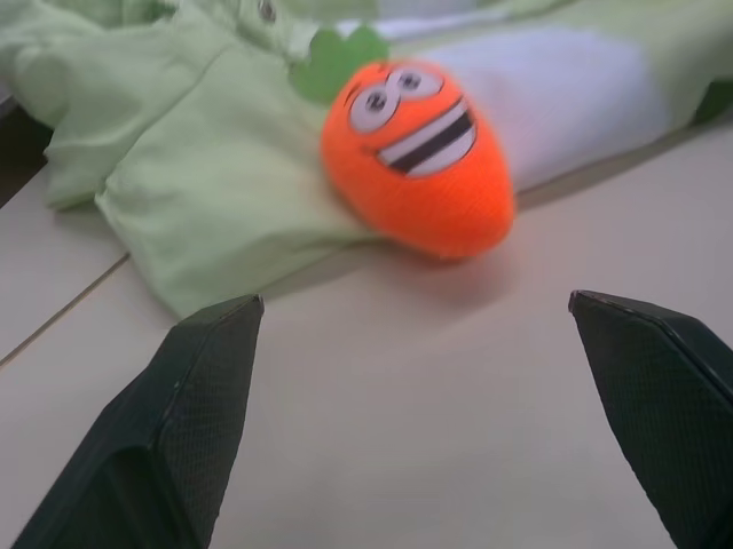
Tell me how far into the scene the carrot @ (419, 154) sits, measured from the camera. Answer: 16.5 cm
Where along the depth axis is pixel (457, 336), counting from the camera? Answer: 16.9 cm
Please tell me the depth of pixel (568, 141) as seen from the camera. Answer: 20.7 cm
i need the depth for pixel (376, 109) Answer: 17.4 cm
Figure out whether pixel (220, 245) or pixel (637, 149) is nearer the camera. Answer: pixel (220, 245)
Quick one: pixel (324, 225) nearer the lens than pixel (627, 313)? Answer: no
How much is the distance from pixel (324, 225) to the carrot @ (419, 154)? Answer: 5.1 cm
